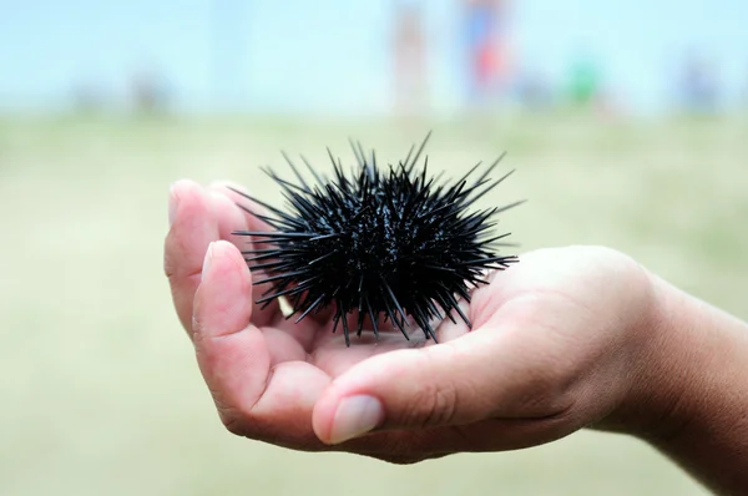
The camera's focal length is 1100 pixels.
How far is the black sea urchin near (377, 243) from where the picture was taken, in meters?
0.31 meters
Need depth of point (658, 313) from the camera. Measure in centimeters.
32 centimeters
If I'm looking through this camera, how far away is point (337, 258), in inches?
12 inches
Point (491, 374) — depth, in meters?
0.27 meters
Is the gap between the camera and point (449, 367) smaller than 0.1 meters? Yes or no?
no
